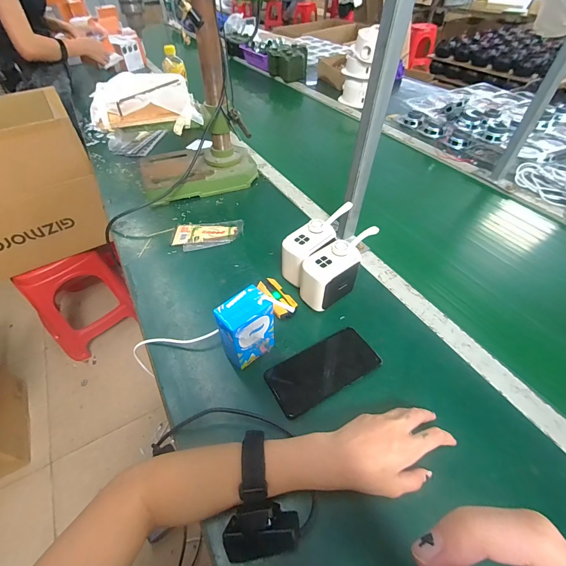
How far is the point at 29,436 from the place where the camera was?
3.455ft

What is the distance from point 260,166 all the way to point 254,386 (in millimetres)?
612

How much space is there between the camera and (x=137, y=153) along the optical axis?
88.6 cm

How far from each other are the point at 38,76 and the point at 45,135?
0.610 meters

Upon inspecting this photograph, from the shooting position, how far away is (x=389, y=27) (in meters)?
0.364

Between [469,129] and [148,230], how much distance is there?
0.899 meters

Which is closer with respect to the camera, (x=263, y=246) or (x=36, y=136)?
(x=263, y=246)

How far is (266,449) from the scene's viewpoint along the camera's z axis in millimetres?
312

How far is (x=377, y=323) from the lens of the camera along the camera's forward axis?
1.572 ft

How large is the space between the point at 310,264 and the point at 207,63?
1.641 feet

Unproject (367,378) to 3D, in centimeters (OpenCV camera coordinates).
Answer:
(11.5, 13.1, 41.6)

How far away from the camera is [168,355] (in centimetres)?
43.2

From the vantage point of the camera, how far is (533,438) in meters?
0.375

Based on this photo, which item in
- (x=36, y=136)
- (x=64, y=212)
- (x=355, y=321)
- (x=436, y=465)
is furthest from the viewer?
(x=64, y=212)

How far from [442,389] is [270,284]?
29.3cm

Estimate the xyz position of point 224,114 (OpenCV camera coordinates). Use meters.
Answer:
(-0.135, -0.383, 0.678)

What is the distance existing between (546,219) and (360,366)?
0.598m

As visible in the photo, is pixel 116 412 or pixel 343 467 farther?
pixel 116 412

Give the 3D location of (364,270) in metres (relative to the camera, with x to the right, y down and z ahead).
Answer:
(0.148, -0.022, 0.555)

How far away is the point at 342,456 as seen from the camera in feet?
0.973

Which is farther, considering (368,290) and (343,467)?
(368,290)

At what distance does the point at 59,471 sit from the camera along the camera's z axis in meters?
1.017

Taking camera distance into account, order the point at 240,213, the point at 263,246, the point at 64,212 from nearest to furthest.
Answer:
the point at 263,246 < the point at 240,213 < the point at 64,212
